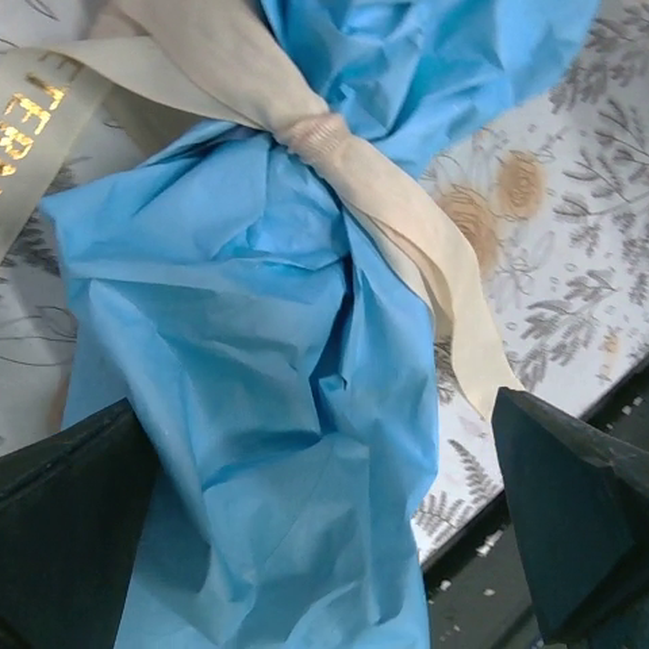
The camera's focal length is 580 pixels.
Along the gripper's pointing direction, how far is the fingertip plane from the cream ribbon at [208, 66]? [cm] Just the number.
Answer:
5.5
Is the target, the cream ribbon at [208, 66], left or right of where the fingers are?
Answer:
left
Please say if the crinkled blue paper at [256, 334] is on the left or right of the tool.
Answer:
left
